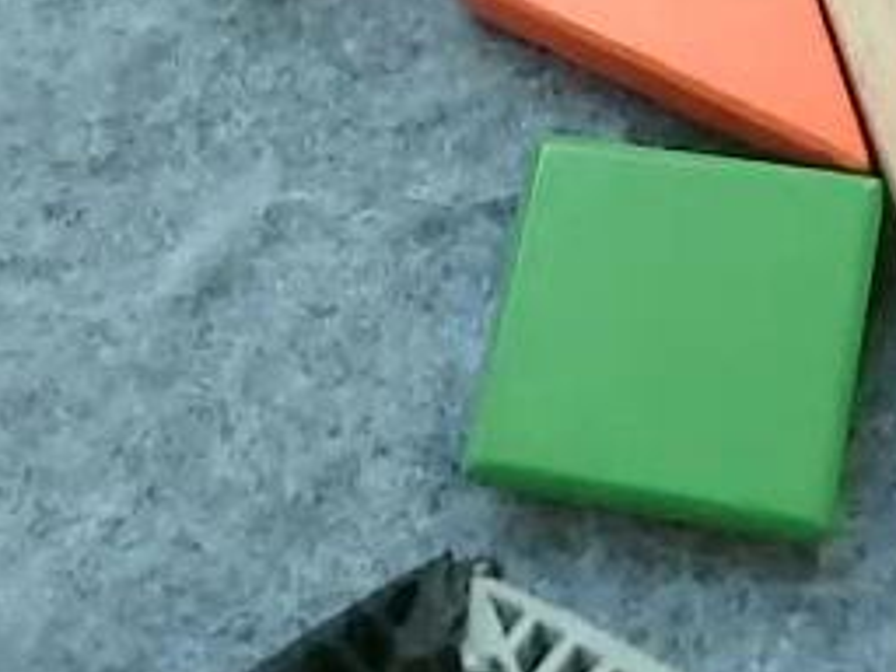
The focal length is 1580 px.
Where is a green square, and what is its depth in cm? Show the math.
Position in the image: (680, 306)
Endpoints: (646, 511), (699, 155)
Size in pixels = √((699 - 646)² + (511 - 155)²) = 360 px
Physical size ≈ 3.5 cm
Distance from the camera = focal length · physical size / size in pixels = 1580 · 3.5 / 360 = 15.4 cm
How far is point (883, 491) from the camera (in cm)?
15.2
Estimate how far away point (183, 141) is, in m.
0.176
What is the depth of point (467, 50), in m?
0.173
